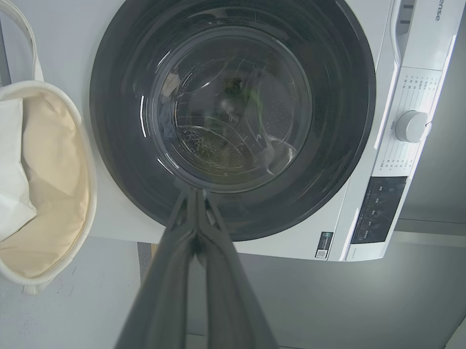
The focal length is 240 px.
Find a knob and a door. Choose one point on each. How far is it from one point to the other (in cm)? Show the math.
Knob: at (410, 126), depth ≈ 42.0 cm
Door: at (112, 120), depth ≈ 42.2 cm
Difference across the image ≈ 54.7 cm
Depth difference = 42.2 - 42.0 = 0.2 cm
Straight-line distance = √(difference across the image² + depth difference²) = √(54.7² + 0.2²) = 54.7 cm
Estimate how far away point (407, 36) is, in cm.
37.9
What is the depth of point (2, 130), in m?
0.351
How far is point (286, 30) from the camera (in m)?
0.373
